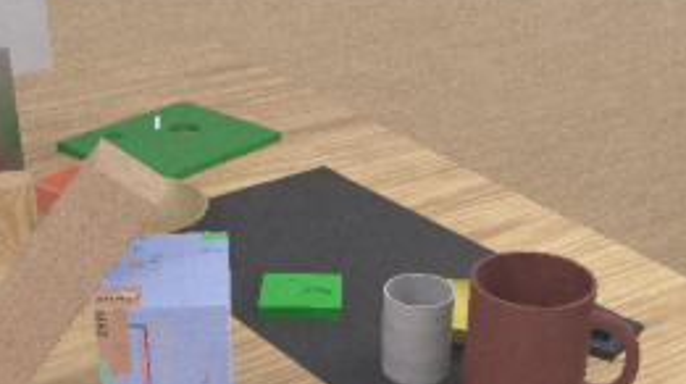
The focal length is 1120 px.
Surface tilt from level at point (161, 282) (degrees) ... 0
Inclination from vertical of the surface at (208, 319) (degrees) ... 2
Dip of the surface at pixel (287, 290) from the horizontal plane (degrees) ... 1
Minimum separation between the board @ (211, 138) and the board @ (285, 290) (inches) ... 9.3
